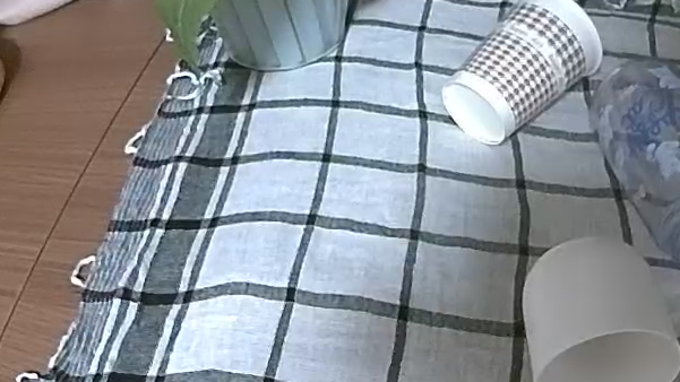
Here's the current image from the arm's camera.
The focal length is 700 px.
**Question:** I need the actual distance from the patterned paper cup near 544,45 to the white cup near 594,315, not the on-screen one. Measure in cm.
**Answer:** 20.4

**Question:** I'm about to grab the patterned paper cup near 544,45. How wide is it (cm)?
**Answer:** 5.7

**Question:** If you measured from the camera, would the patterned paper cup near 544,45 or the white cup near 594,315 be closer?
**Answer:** white cup

